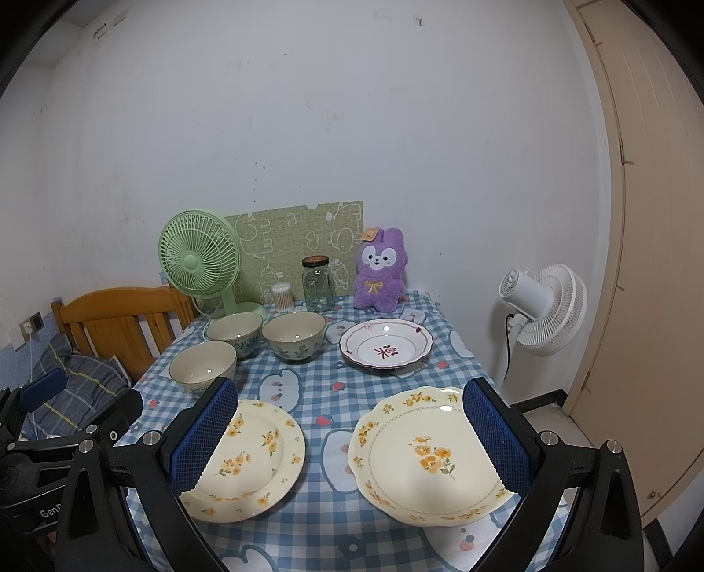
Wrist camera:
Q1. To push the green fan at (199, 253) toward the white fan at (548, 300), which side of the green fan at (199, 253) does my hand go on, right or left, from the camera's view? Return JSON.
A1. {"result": "left"}

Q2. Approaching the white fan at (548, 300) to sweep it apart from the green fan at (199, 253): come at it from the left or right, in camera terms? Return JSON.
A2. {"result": "left"}

